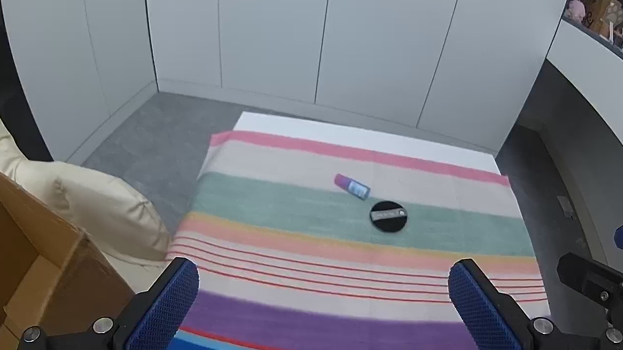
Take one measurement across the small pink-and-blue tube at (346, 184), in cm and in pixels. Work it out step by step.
True span ≈ 5.9 cm
Opposite edges: (334, 178), (368, 195)
Span in the image = √((368 - 334)² + (195 - 178)²) = 38 px
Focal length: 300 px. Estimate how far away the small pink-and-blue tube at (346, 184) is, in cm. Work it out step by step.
Distance = focal length × true span / span in the image = 300 × 5.9 / 38 = 46.6 cm
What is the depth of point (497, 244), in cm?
41.3
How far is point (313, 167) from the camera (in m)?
0.49
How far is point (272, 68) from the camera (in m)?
1.24
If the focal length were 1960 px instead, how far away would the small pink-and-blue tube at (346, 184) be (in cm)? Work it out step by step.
Distance = focal length × true span / span in the image = 1960 × 5.9 / 38 = 304.3 cm
